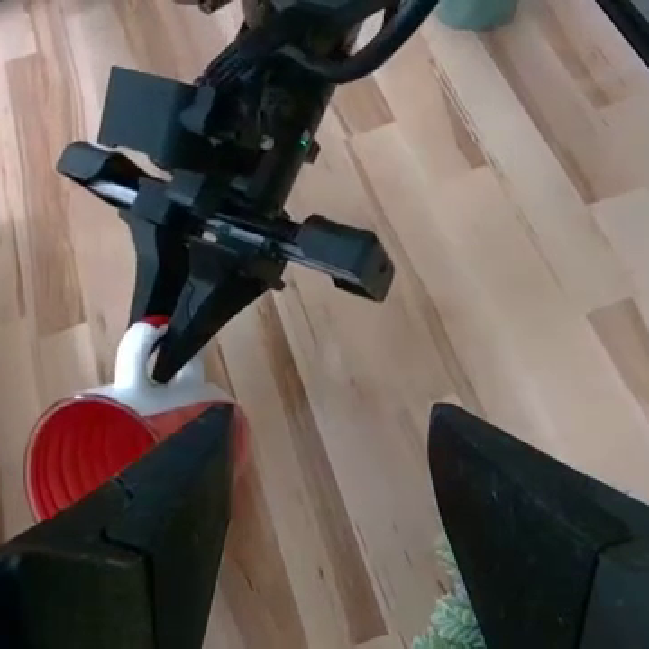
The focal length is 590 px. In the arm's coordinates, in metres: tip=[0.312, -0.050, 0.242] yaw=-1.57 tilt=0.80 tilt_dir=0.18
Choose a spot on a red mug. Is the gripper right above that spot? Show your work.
Red mug: at (100, 429)
Where the gripper would land: (387, 542)
Error right in the image ≈ -0.132 m
Error up in the image ≈ 0.046 m
Image right, in the arm's axes = (cos(yaw), sin(yaw)) = (cos(-1.57), sin(-1.57)) = (0.001, -1.000)
Image up, in the arm's axes = (-sin(yaw), cos(yaw)) = (1.000, 0.001)
Move = error right * image right + error up * image up = -0.132 * (0.001, -1.000) + 0.046 * (1.000, 0.001) = (0.046, 0.132) m
Target = tip + move = (0.312, -0.050) + (0.046, 0.132) = (0.358, 0.082) m
Length of the move = sqrt(0.046^2 + 0.132^2) = 0.140 m
Lined up (within 0.02 m)? 0.140 >= 0.02, so no
